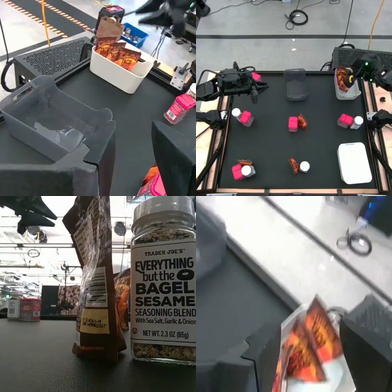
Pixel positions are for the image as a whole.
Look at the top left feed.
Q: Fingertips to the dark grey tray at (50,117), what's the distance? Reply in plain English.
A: roughly 37.4 cm
